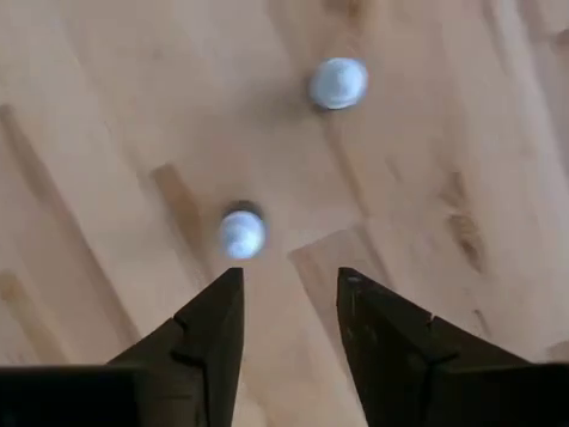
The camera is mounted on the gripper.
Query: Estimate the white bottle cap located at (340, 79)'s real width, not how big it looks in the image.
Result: 0.8 inches
